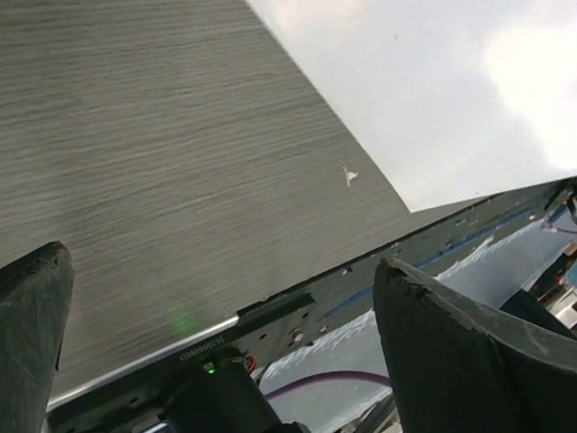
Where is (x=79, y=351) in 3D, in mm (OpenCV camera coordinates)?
(-108, 69, 261)

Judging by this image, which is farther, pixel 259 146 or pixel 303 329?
pixel 303 329

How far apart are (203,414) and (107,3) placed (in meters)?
0.254

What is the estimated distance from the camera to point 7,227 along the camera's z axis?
176 mm

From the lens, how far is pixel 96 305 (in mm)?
242

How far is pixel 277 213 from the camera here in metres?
0.288

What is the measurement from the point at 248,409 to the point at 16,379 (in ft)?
0.774

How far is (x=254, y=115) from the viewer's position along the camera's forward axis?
21.9 centimetres

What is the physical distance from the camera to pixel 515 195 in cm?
57.1

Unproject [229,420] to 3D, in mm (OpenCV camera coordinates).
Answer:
(-36, 123, 316)

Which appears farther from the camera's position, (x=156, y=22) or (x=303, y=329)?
(x=303, y=329)

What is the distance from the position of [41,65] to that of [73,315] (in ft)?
0.435

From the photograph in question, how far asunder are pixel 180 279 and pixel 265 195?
6.4 cm

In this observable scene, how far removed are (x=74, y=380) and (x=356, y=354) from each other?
40.1cm

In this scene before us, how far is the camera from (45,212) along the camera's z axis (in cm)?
18.2

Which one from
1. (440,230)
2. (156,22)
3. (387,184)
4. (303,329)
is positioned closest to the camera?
(156,22)

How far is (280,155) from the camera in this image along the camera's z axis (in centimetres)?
25.1

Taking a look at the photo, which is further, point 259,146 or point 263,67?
point 259,146

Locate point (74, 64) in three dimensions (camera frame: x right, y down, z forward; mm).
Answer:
(-64, -46, 149)

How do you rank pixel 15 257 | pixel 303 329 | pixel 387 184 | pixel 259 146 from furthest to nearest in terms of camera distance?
pixel 303 329
pixel 387 184
pixel 259 146
pixel 15 257

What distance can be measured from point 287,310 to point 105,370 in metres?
0.137

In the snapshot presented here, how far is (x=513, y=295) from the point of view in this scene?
1076mm

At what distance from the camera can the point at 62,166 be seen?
0.567 ft
